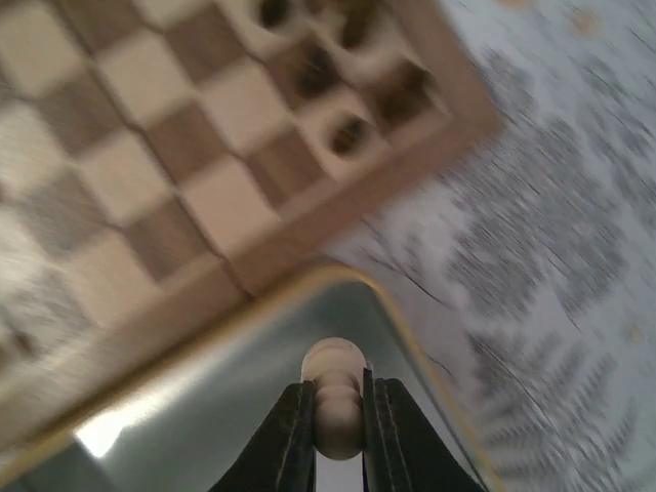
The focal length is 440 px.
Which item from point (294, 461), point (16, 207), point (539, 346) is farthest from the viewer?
point (539, 346)

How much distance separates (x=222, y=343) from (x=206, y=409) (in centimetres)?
3.4

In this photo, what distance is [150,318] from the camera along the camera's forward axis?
188 mm

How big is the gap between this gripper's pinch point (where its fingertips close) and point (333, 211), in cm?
11.3

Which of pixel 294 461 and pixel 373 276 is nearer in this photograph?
pixel 294 461

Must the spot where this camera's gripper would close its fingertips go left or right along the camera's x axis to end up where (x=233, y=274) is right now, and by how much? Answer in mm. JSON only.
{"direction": "left", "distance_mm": 45}

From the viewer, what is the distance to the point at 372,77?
197 mm

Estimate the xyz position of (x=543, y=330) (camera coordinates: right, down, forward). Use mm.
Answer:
(119, 46, 238)

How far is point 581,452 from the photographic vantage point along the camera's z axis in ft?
0.799

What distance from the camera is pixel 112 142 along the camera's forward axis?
0.602 feet

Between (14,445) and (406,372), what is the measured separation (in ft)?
0.572

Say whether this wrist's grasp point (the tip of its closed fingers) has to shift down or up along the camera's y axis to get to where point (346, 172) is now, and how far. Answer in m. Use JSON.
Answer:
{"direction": "up", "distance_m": 0.067}

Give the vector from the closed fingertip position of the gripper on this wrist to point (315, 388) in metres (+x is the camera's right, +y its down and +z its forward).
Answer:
(-0.007, -0.003, 0.001)

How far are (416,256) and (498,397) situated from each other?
0.297 ft

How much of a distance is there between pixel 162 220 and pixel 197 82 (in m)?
0.060

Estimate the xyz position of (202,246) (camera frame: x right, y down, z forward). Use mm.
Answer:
(-54, 0, 189)

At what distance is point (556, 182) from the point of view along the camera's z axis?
23.6cm

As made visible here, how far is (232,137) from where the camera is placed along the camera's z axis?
0.190 meters

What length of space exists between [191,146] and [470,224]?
0.472 ft

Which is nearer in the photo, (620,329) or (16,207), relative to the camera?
(16,207)

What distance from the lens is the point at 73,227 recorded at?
18.3 cm

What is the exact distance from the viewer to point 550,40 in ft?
0.766

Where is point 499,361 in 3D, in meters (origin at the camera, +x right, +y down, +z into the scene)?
(0.093, 0.063, 0.235)

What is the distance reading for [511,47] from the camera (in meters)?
0.231

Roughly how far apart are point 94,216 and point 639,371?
0.295 metres

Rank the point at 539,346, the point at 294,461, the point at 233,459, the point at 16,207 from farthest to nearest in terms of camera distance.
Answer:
the point at 539,346
the point at 233,459
the point at 16,207
the point at 294,461

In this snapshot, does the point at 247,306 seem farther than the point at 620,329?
No
